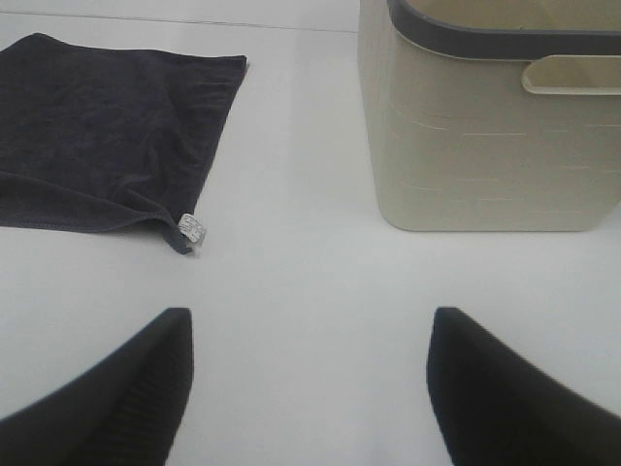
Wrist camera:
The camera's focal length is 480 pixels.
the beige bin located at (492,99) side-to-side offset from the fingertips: right: 13 centimetres
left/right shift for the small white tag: left: 10 centimetres
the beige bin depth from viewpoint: 33 centimetres
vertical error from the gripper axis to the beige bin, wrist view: up: 3 centimetres
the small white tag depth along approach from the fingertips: 31 centimetres
